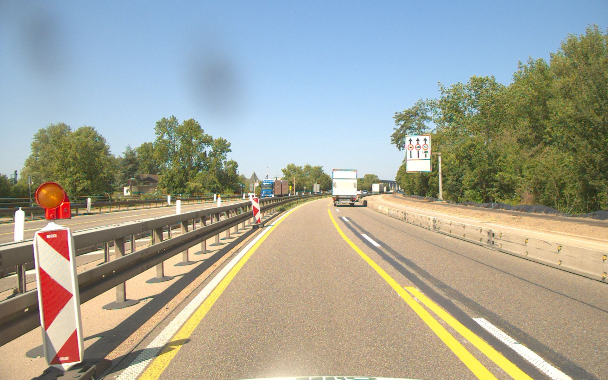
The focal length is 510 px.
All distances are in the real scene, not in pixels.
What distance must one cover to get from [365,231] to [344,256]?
23.4ft

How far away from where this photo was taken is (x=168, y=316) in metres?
6.20

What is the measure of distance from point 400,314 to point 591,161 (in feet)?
89.2

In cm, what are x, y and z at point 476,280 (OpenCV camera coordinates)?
(290, 155, 887)

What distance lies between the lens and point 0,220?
31697 millimetres

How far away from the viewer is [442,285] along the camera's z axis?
27.3 feet

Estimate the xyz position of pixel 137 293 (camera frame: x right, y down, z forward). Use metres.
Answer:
(-2.67, 1.58, 7.95)

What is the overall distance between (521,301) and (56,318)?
19.2 feet

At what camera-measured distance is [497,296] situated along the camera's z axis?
7.47m

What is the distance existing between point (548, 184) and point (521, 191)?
8.67m

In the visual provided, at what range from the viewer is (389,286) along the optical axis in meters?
8.13

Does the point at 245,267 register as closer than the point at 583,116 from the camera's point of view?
Yes

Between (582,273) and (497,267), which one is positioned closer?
(582,273)

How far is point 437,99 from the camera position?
63.9 meters

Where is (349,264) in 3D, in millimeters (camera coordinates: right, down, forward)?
(830, 1520, 10547)

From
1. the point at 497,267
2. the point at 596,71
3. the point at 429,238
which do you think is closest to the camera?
the point at 497,267

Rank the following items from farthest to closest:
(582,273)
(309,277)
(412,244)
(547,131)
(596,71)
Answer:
(547,131)
(596,71)
(412,244)
(582,273)
(309,277)

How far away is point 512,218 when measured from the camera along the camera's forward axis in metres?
25.2

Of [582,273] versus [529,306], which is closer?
[529,306]

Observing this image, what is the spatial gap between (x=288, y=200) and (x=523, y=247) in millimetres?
34537

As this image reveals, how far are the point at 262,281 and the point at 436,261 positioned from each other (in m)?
4.33

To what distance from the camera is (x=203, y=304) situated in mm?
6763

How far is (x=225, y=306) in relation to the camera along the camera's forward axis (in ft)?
21.8
